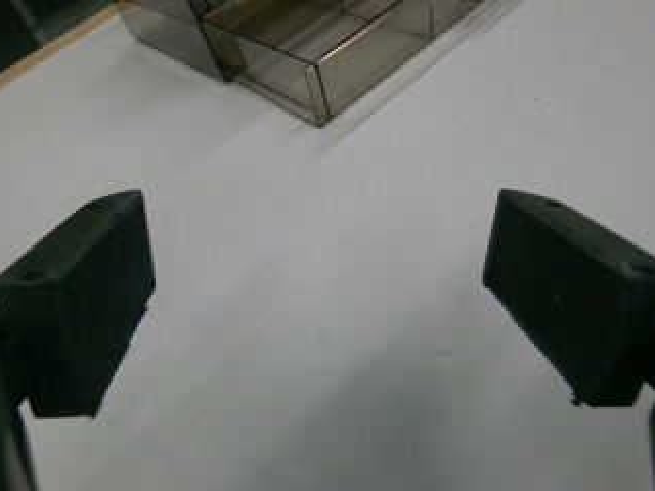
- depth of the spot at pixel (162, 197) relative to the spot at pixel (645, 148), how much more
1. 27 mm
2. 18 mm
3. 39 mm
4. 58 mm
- 3. 39 mm
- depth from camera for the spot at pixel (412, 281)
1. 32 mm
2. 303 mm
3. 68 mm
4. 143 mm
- 4. 143 mm
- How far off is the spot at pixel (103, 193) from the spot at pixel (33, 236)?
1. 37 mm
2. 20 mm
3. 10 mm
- 1. 37 mm
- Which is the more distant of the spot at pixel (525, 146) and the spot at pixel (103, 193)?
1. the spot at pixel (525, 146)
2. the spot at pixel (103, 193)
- 2. the spot at pixel (103, 193)
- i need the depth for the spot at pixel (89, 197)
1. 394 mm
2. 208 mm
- 2. 208 mm
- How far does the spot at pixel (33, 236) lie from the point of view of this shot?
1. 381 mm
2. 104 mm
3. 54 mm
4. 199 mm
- 4. 199 mm
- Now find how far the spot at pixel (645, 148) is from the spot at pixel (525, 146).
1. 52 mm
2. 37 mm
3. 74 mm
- 2. 37 mm
